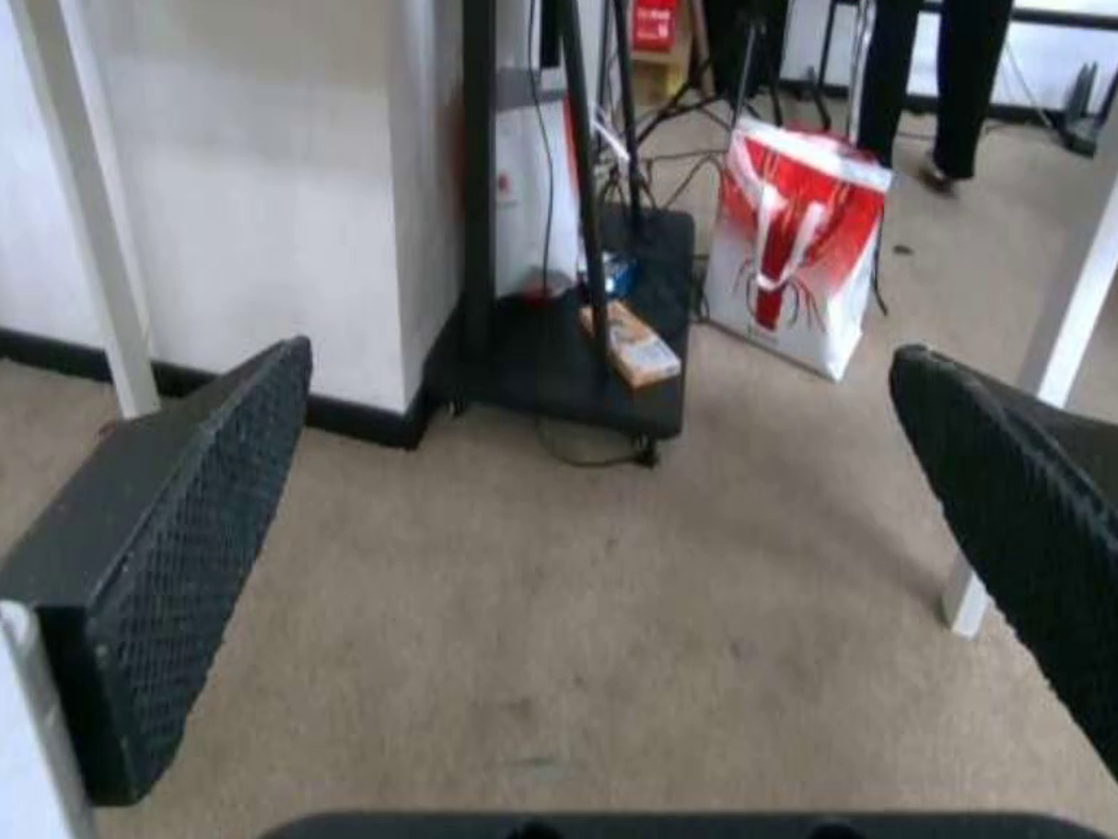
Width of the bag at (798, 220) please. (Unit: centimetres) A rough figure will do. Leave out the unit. 28
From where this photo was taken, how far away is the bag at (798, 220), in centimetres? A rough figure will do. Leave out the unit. 125
